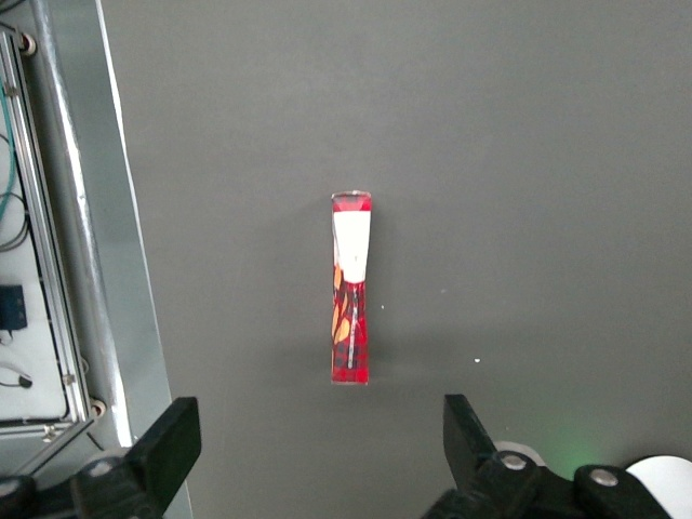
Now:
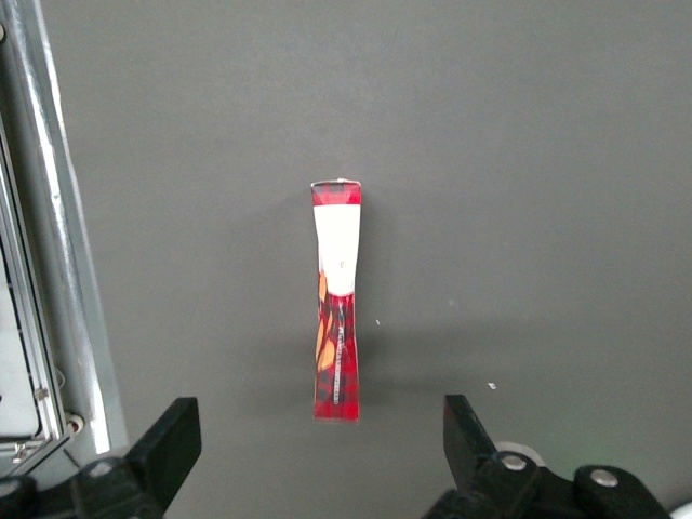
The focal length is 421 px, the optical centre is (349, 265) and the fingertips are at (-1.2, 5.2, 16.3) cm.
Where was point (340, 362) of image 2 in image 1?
[353, 336]
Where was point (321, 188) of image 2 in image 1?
[340, 199]
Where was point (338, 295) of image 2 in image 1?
[352, 282]
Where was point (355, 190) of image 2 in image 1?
[366, 200]
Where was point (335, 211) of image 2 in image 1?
[350, 216]
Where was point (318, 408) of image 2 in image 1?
[335, 373]
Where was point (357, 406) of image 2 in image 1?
[366, 372]
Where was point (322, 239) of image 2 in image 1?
[340, 238]
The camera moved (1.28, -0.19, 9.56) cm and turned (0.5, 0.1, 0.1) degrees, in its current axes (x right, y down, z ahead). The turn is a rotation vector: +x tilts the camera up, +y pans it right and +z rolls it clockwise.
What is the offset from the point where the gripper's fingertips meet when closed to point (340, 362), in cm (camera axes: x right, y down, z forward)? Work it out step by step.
Same point in image 1: (353, 336)
Lens distortion: small
Corrected for the turn = (353, 336) rotated by (-0.5, -0.1, -0.1) degrees = (352, 340)
Parallax in y = 340 - 362 = -22 px
Pixels from centre = 340 - 265 = 75 px
Depth = (focal length · move down - pixels from centre · move ahead) / parallax = (421 · (-0.19) - 75 · 9.56) / (-22) = (-79.99 - 717) / (-22) = -796.99 / (-22) = 36.2 cm
Right of the camera = (x - centre x) · depth / focal length = (340 - 349) · 36.2 / 421 = -0.8 cm
Down from the camera = (y - centre y) · depth / focal length = (362 - 265) · 36.2 / 421 = 8.3 cm
From the fingertips = (right, down, depth) - fingertips = (-0.8, 8.3, 36.2) - (-1.2, 5.2, 16.3) = (0.4, 3.1, 19.9) cm
Between the fingers? no
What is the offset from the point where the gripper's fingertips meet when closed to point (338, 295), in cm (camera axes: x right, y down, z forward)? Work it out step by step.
Same point in image 1: (352, 282)
Lens distortion: small, but the point shifts too little to triangulate reliably
Depth by eye ≈ 35.7 cm
Right of the camera = (x - centre x) · depth / focal length = (338 - 349) · 35.7 / 421 = -0.9 cm
Down from the camera = (y - centre y) · depth / focal length = (295 - 265) · 35.7 / 421 = 2.5 cm
From the fingertips = (right, down, depth) - fingertips = (-0.9, 2.5, 35.7) - (-1.2, 5.2, 16.3) = (0.3, -2.7, 19.4) cm
Between the fingers? no
